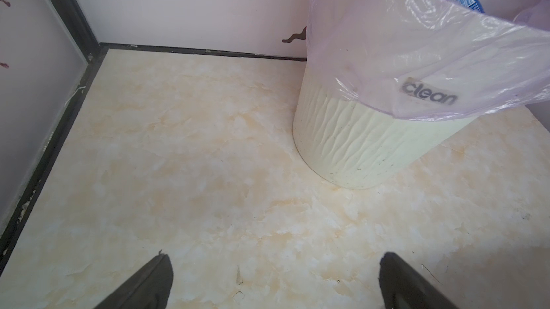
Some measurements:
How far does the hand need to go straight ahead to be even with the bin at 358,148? 20.4 cm
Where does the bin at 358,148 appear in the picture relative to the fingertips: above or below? above
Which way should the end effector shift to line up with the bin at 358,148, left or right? right
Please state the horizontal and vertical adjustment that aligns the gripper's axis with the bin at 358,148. right 11.9 cm, then down 5.6 cm
